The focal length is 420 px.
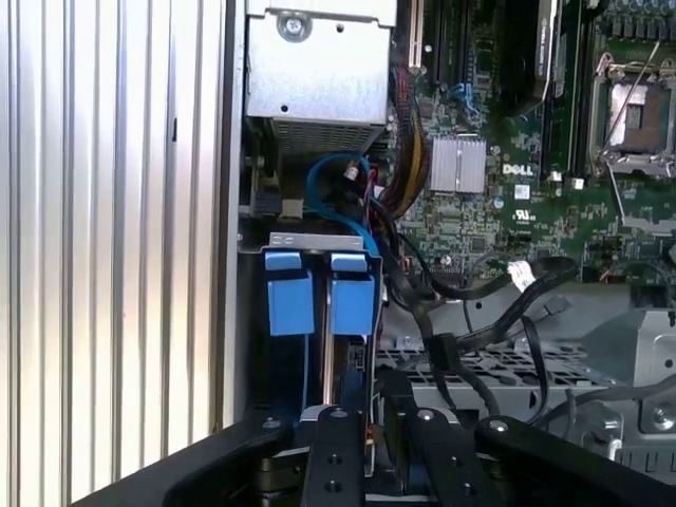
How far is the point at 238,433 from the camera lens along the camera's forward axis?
104mm

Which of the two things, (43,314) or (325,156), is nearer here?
(325,156)

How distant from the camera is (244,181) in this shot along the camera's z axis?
0.682 ft

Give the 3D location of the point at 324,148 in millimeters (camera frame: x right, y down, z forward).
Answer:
(-8, -62, 236)

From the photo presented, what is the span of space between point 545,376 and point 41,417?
388 mm

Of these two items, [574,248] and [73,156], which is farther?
[574,248]

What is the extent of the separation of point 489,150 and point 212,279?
25.0cm

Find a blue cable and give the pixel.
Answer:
(313, 190)

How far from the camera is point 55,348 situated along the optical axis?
335 millimetres

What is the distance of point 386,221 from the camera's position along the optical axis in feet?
0.841

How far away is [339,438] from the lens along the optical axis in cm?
10.1

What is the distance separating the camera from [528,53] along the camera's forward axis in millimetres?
276

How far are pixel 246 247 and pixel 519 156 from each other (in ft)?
0.821

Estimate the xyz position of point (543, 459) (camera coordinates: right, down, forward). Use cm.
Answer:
(4.4, 4.4, 9.0)

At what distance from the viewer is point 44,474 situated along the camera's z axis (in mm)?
341

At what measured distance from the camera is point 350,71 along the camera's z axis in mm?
183

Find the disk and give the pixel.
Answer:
(354, 306)

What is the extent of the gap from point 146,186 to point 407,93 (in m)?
0.218
